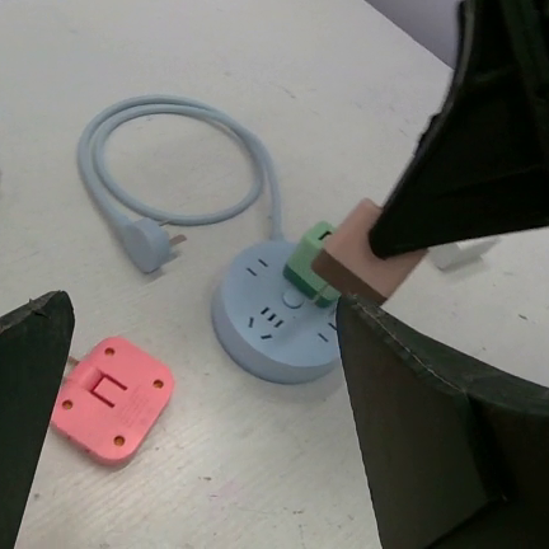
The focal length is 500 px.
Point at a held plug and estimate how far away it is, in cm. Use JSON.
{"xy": [370, 253], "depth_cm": 24.4}
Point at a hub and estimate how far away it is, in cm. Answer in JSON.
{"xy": [267, 328], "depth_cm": 32.8}
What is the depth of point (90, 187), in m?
0.392
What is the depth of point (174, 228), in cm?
39.7
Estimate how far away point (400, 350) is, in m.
0.097
